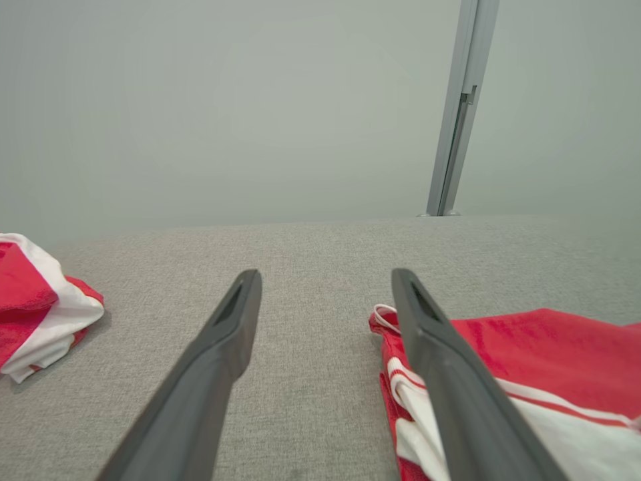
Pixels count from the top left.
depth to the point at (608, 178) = 72 cm
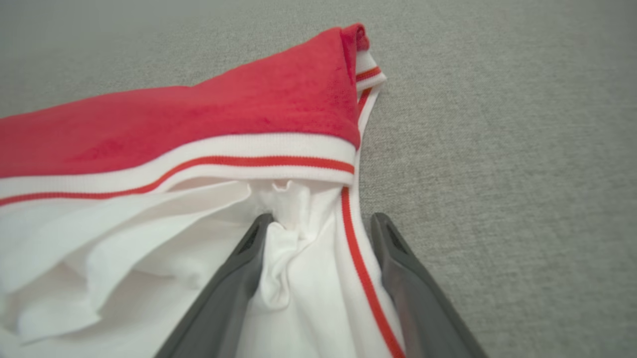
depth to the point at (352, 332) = 7 cm
